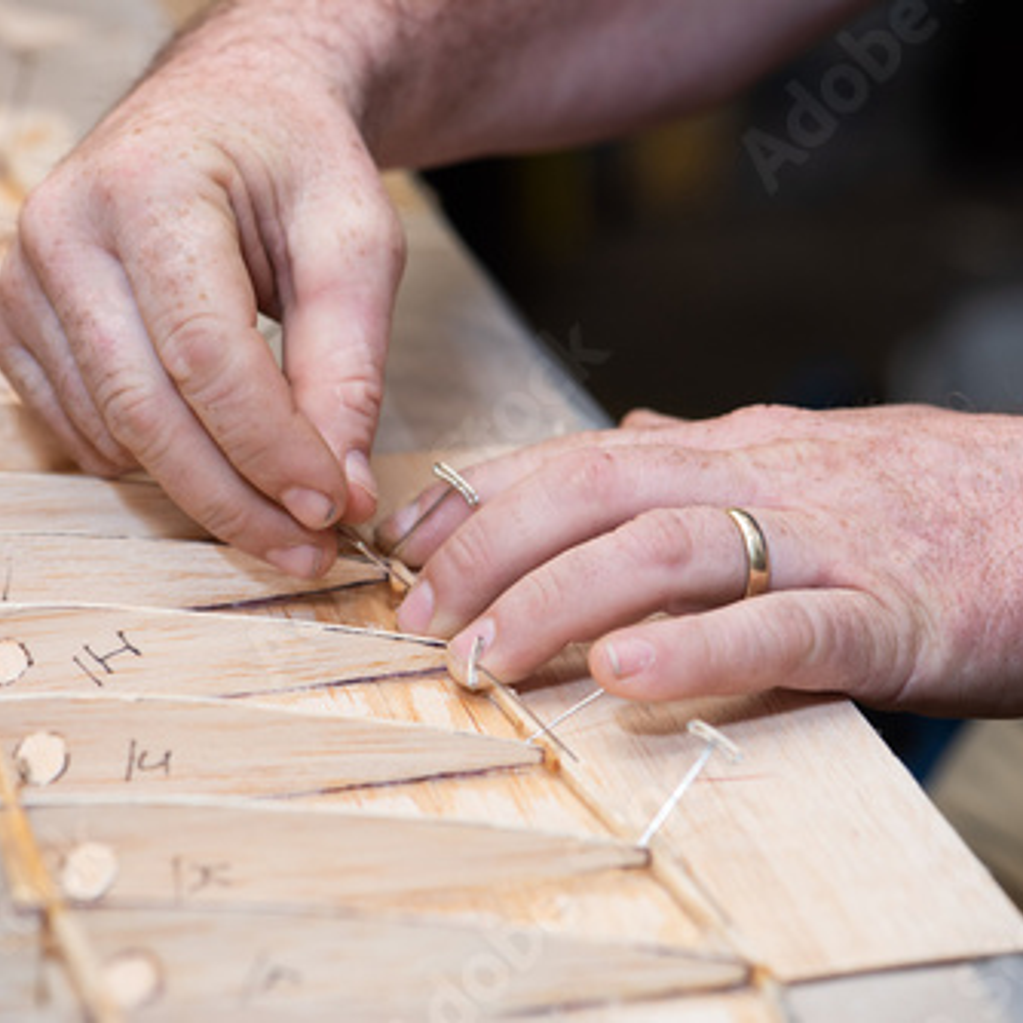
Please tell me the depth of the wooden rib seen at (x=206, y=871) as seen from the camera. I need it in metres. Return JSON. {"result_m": 0.42}
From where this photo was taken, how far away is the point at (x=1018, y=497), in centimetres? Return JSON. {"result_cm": 52}
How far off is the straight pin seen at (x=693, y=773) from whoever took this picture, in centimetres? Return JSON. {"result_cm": 46}
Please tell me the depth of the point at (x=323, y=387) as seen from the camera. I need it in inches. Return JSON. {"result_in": 21}
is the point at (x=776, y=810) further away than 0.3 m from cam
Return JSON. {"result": true}
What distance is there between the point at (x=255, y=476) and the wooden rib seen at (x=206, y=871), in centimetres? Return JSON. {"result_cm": 12}
